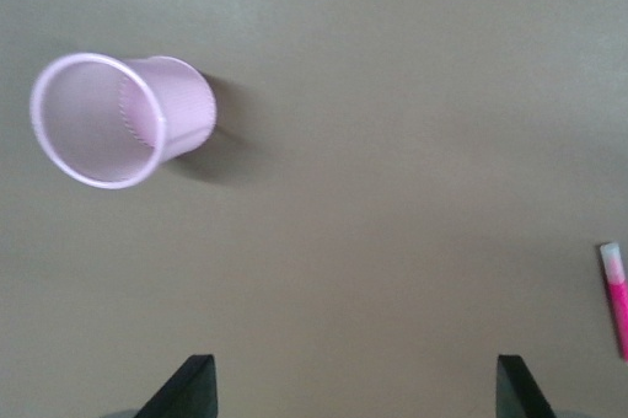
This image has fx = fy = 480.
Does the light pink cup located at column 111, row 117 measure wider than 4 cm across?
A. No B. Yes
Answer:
B
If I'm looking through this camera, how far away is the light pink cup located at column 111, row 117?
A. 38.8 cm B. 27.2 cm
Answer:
A
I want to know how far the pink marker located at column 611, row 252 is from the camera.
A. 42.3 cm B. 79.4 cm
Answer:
A
